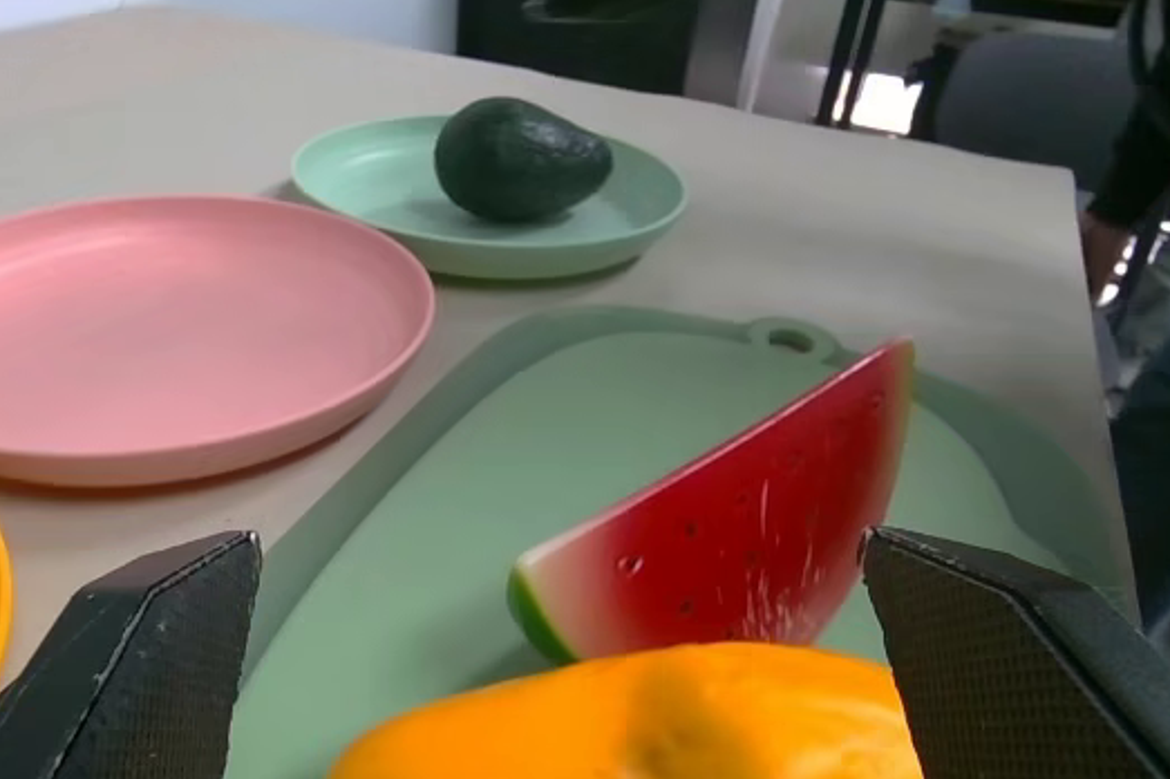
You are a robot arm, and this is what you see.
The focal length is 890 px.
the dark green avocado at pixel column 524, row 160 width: 7 centimeters.
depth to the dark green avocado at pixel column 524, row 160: 39 centimeters.
